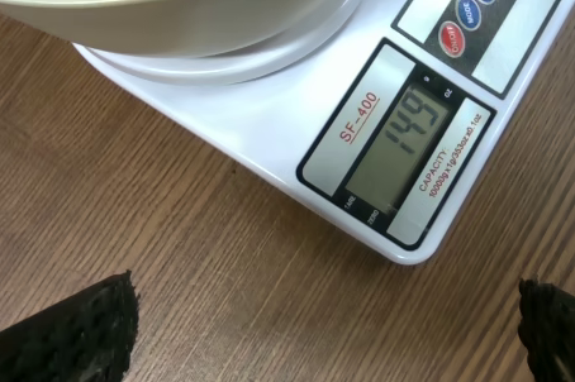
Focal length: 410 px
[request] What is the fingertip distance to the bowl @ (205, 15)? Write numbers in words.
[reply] Three inches
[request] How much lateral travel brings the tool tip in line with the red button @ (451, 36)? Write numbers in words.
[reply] Two inches right
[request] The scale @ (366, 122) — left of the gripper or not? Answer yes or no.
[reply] No
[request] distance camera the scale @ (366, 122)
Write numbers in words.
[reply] Six inches
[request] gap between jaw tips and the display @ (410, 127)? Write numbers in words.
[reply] Three inches
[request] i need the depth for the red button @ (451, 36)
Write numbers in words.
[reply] Seven inches
